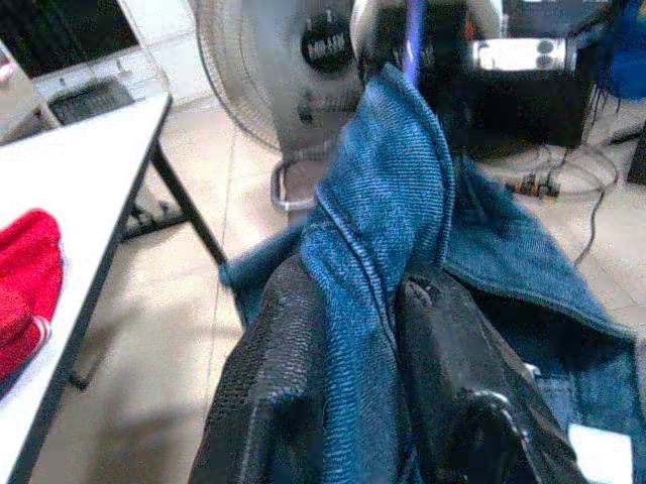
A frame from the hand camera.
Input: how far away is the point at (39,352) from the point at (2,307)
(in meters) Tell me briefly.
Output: I'd say 0.052 m.
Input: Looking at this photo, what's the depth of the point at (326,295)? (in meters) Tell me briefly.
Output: That's 0.079 m.
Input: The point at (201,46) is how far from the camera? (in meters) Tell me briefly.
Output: Looks like 0.795 m.
